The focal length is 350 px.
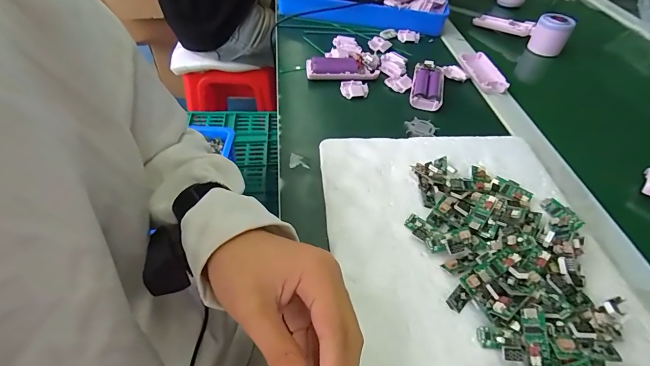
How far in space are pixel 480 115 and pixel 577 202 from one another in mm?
174

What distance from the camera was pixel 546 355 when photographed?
23.7 cm

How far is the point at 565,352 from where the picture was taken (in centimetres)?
23.1

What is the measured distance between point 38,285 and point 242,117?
2.743 feet

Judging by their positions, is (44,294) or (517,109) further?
(517,109)

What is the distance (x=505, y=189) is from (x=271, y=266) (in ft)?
0.849

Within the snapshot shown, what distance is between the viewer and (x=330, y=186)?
1.181 feet

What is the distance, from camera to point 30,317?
18.7 cm

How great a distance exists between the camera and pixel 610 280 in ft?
0.974

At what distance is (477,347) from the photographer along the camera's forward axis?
9.93 inches

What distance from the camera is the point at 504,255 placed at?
27.8 cm

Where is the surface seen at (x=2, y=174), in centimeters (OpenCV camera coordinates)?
(-16.1, -0.4, 17.3)

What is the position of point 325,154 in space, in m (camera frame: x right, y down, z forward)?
(0.000, -0.033, 0.394)

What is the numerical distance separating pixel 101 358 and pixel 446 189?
12.00 inches

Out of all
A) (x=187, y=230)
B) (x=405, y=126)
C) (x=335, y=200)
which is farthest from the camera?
(x=405, y=126)

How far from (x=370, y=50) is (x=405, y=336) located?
0.458 m

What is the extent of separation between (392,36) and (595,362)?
542mm

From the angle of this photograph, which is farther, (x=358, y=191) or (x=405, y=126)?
(x=405, y=126)

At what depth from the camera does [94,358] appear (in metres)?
0.220

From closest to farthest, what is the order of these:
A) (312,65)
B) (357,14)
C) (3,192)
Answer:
(3,192), (312,65), (357,14)

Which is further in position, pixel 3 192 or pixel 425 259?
pixel 425 259

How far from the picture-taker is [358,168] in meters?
0.376

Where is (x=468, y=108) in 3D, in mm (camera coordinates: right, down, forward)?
(209, -109, 506)
